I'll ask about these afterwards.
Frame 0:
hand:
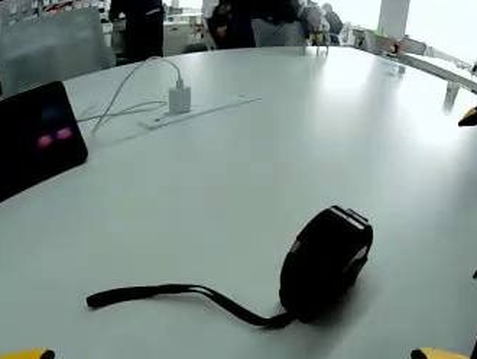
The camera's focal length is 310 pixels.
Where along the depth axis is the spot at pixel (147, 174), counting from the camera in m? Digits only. 0.419
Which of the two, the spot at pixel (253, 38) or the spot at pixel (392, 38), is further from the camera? spot at pixel (392, 38)
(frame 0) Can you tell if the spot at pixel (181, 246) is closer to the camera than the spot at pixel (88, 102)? Yes
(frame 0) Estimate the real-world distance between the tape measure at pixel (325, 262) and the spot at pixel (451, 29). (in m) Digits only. 5.884
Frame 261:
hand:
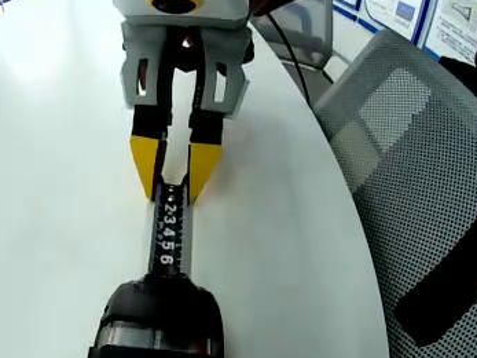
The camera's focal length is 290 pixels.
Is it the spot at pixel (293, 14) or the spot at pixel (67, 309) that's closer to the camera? spot at pixel (67, 309)
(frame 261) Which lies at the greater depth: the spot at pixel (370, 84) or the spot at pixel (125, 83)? spot at pixel (370, 84)
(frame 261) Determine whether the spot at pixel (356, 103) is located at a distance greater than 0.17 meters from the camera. Yes
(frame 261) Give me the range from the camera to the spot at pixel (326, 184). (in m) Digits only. 0.278
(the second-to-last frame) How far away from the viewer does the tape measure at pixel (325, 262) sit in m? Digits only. 0.208
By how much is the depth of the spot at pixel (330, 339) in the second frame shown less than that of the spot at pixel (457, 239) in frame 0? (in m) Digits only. 0.162
